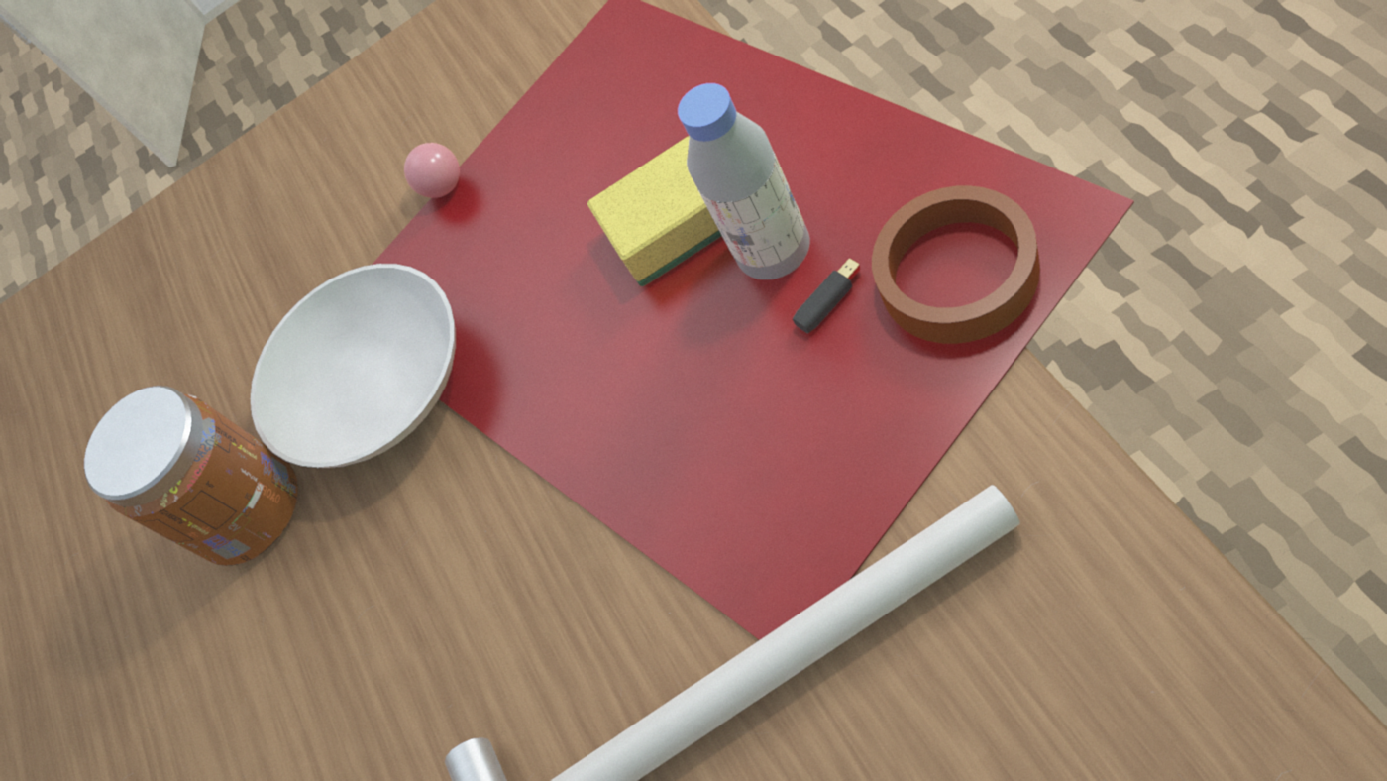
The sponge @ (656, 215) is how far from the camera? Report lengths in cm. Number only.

79.2

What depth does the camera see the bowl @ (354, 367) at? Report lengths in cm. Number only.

85.9

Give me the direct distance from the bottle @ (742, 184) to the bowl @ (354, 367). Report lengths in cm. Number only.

32.4

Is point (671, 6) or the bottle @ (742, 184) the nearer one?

bottle @ (742, 184)

